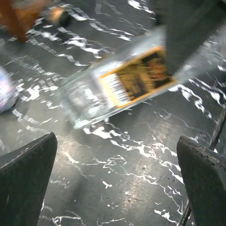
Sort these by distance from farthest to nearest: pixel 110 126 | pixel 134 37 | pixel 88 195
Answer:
pixel 134 37 > pixel 110 126 > pixel 88 195

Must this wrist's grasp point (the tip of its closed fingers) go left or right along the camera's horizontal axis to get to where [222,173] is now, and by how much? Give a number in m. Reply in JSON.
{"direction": "right", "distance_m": 0.044}

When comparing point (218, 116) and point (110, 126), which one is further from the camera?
point (218, 116)

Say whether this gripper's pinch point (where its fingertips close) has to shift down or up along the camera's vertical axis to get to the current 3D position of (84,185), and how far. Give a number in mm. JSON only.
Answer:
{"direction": "down", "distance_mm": 95}

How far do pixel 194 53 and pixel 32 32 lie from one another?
31.5 cm

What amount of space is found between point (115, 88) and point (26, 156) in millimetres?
140

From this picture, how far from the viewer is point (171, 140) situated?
0.359 metres

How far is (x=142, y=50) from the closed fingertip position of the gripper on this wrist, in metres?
0.111

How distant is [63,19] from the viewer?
1.123 ft

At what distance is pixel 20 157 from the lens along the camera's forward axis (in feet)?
0.327

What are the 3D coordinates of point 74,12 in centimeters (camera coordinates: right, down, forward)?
(-7.8, -20.4, 41.3)

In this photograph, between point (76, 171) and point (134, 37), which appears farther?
point (134, 37)

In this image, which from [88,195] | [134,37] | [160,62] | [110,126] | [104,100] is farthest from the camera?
[134,37]

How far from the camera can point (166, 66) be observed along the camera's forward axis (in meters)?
0.208

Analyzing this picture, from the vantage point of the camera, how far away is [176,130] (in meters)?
0.366

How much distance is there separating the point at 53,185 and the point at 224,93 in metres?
0.361

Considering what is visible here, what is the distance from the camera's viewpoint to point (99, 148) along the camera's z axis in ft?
1.117

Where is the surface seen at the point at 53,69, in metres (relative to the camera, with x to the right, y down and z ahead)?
(-0.107, -0.079, 0.371)

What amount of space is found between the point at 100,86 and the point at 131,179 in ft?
0.591

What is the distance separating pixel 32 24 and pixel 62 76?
12.2cm

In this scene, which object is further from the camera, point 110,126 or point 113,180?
point 110,126

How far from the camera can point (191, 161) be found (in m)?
0.118

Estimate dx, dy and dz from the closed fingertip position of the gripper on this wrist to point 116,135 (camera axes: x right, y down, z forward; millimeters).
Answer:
(6, 20, 201)

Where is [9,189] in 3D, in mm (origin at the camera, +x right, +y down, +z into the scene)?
(-45, 33, 88)

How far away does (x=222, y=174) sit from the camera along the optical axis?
82 mm

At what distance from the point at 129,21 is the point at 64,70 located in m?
0.174

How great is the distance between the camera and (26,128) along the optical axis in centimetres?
33.5
